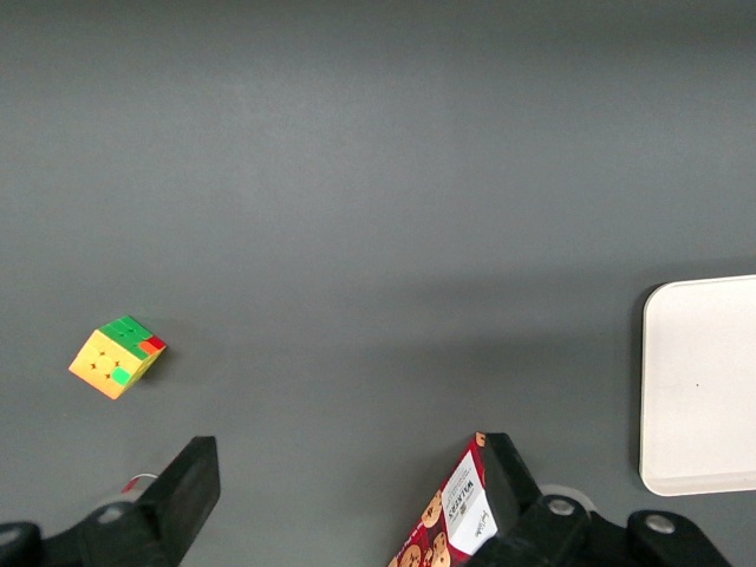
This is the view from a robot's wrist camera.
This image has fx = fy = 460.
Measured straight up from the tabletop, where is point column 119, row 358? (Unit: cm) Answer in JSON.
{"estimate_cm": 6.8}
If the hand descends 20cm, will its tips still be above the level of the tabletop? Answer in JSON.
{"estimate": true}
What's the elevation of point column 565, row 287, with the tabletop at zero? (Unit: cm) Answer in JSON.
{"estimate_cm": 0.0}
